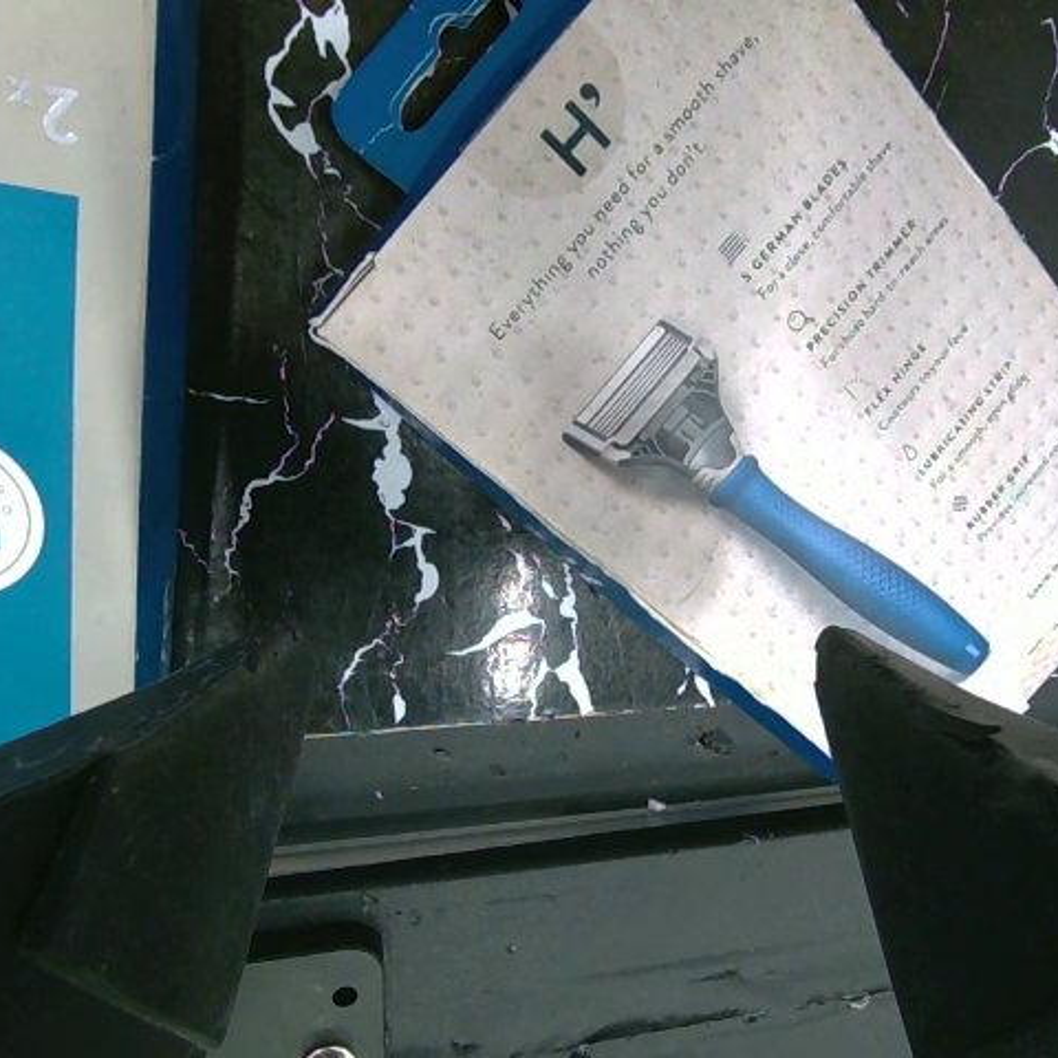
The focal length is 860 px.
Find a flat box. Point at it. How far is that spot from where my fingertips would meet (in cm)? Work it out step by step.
Where the fingertips would meet: at (569, 648), depth ≈ 14.9 cm
Flat box: at (776, 439), depth ≈ 17.4 cm
Forward = object depth - fingertip depth = 17.4 - 14.9 = 2.5 cm
Right of the fingertips ≈ 4.2 cm
Down from the fingertips ≈ -3.9 cm
Distance = sqrt(forward^2 + right^2 + down^2) = sqrt(2.5^2 + 4.2^2 + (-3.9)^2) = 6.3 cm
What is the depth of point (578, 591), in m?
0.21
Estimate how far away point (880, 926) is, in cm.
12.0
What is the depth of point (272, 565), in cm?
19.1
